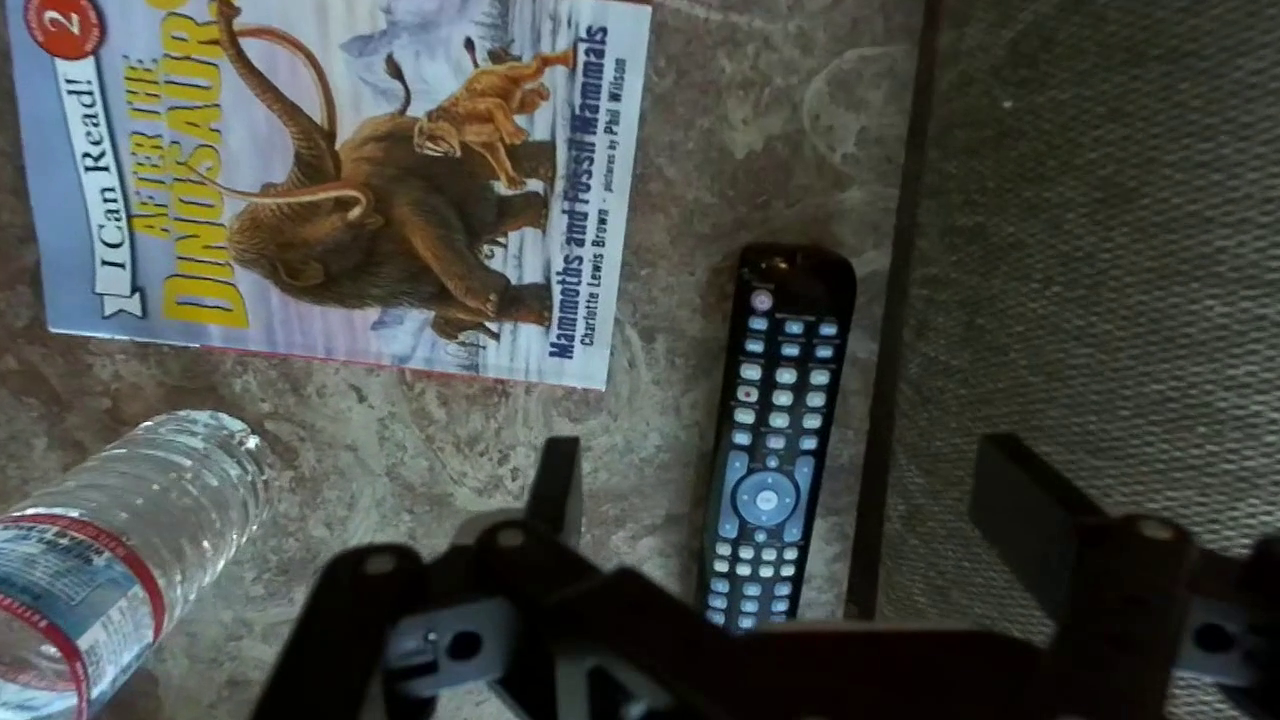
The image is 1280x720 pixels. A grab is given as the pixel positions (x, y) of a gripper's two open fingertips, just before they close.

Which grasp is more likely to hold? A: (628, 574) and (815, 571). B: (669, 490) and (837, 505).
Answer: B

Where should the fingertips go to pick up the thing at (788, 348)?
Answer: [[686, 429], [840, 439]]

